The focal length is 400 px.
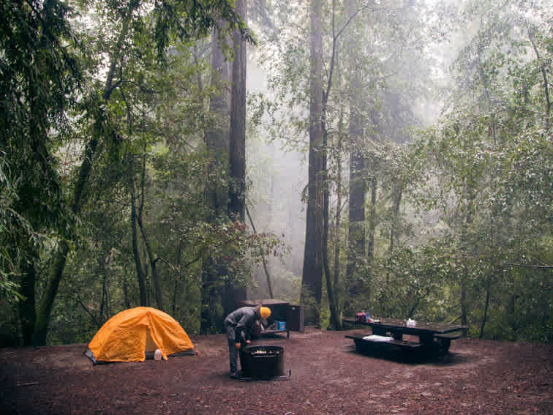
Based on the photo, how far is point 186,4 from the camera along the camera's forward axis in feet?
21.0

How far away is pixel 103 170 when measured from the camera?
32.9 ft

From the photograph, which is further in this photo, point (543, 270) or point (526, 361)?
point (543, 270)

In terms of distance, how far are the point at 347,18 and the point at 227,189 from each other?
7.34 meters

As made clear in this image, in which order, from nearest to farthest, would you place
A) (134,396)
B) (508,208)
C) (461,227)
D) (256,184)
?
(134,396) < (508,208) < (461,227) < (256,184)

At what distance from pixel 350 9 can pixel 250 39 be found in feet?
27.8

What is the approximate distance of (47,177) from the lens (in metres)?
5.43

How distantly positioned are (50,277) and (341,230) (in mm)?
10392

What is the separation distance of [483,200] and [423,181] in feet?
7.25

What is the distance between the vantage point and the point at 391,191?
15.0 meters

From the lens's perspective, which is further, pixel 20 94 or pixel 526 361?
pixel 526 361

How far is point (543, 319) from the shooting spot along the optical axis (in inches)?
441

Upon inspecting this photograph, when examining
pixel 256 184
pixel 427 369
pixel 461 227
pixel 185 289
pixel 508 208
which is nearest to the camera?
pixel 427 369

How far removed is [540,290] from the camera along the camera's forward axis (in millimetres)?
10873

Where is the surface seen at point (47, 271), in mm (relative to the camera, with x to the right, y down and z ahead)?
(-6014, 1689, 10720)

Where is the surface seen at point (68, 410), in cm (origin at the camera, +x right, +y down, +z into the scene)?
(-280, 273, 550)

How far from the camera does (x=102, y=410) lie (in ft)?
18.0

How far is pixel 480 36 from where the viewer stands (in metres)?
11.8

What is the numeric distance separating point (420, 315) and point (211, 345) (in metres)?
6.46

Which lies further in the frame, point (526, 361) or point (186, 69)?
point (186, 69)

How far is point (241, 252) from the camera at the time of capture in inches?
444

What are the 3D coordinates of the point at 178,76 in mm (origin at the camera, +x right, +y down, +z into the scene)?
(-2675, -3564, 11025)

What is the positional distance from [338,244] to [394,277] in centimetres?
279
